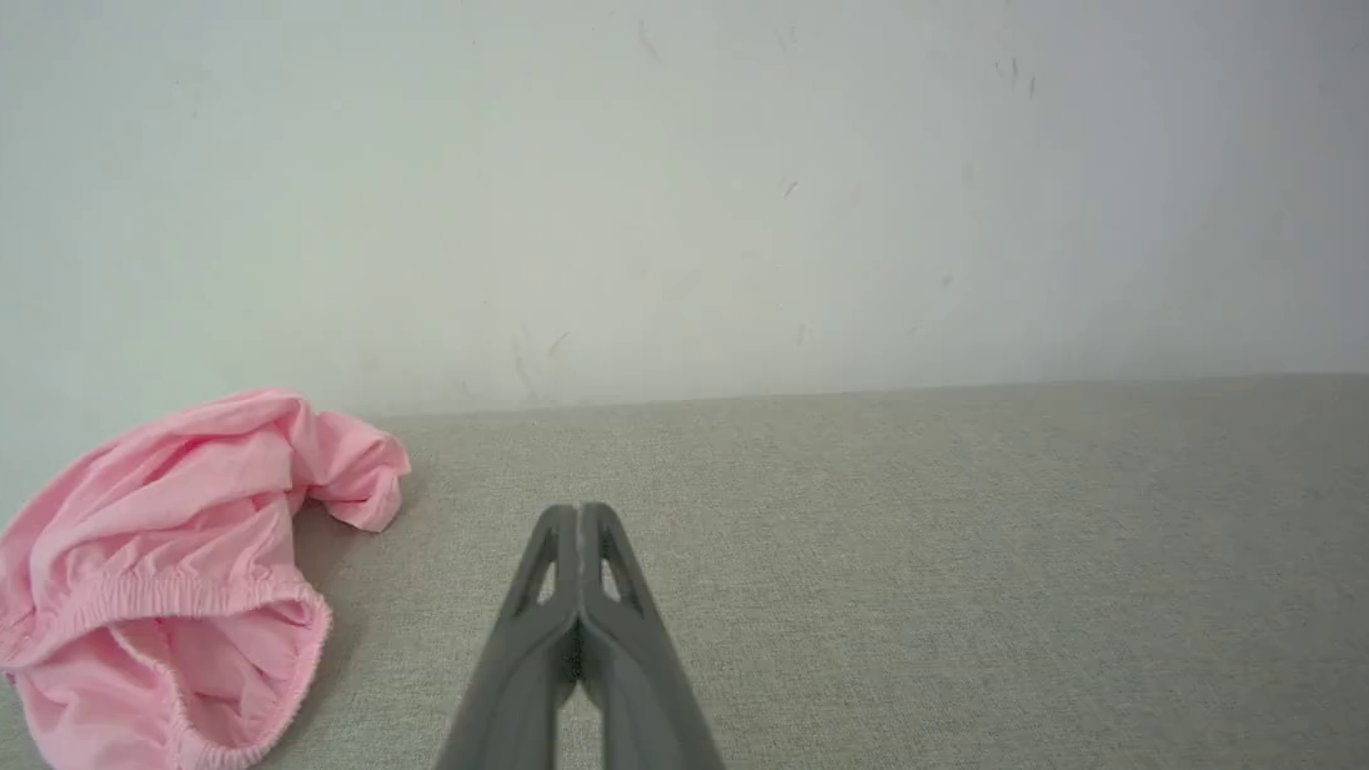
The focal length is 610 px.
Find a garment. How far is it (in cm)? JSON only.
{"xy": [165, 600], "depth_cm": 23.2}
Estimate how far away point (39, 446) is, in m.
0.631
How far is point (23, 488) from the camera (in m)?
0.662
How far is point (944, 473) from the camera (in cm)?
34.6
